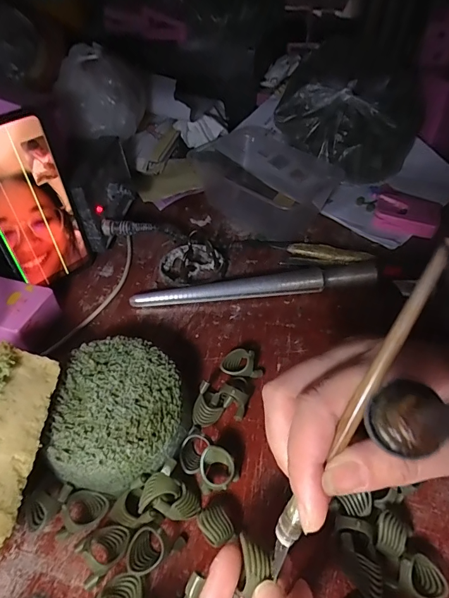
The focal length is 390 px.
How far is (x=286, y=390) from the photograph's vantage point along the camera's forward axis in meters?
0.18

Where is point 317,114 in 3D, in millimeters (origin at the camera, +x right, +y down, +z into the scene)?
(115, -229, 484)

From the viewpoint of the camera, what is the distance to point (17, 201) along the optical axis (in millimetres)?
335

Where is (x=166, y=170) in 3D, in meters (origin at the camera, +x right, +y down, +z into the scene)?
(-0.081, -0.179, 0.545)

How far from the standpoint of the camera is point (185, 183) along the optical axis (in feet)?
1.71

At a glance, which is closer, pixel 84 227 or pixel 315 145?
pixel 84 227

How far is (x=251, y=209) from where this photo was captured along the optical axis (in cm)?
47.7

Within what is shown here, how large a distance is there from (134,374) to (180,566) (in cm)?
12.3

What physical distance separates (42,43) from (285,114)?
0.30 meters

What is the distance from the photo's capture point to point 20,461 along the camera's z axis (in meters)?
0.23

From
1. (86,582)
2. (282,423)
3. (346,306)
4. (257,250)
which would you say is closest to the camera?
(282,423)

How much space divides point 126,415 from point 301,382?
13.5 cm

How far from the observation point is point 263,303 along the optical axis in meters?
0.39

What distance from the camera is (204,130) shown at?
548mm

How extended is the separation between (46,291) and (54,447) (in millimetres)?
156

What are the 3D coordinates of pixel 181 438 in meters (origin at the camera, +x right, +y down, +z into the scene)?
(-0.031, 0.100, 0.279)

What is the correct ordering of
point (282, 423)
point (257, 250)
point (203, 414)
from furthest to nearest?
point (257, 250) → point (203, 414) → point (282, 423)

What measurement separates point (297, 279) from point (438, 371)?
0.16 meters

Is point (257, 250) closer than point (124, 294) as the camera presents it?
No

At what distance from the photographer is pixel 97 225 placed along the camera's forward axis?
40.5cm

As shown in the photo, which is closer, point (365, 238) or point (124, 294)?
point (124, 294)

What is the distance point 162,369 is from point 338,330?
0.569 feet

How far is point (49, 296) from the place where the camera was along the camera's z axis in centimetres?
35.5
